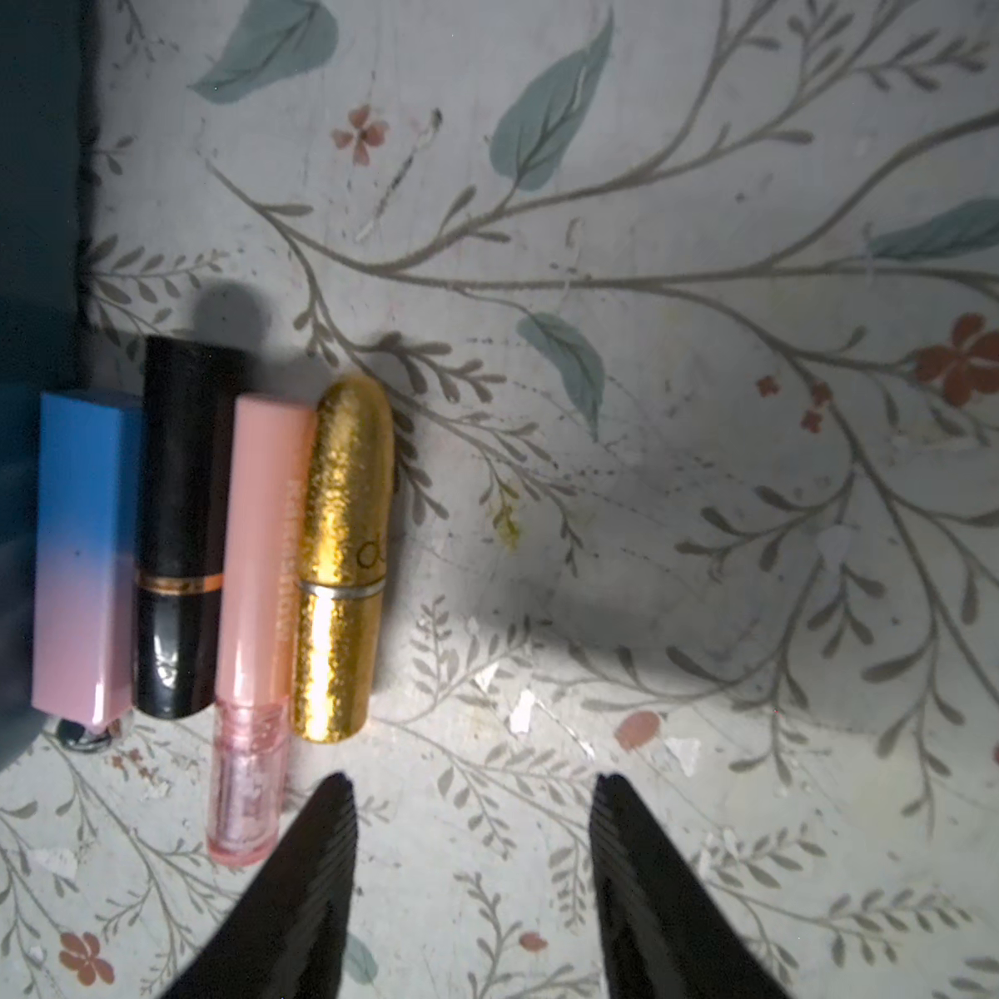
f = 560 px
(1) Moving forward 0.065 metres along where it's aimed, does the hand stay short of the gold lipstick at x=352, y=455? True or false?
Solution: False.
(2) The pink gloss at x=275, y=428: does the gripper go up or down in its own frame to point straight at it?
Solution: In the gripper's frame, pointing straight at the pink gloss at x=275, y=428 requires the gripper to move up.
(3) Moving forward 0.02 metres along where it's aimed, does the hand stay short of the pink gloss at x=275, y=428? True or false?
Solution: True.
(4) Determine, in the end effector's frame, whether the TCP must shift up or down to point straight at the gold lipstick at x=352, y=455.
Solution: To aim directly at the gold lipstick at x=352, y=455, the end effector must shift, in its own frame, up.
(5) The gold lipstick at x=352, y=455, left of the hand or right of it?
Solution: Hmm, left.
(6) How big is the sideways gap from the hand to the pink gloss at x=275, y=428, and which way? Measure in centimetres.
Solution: Roughly 4.3 centimetres to the left for the pink gloss at x=275, y=428.
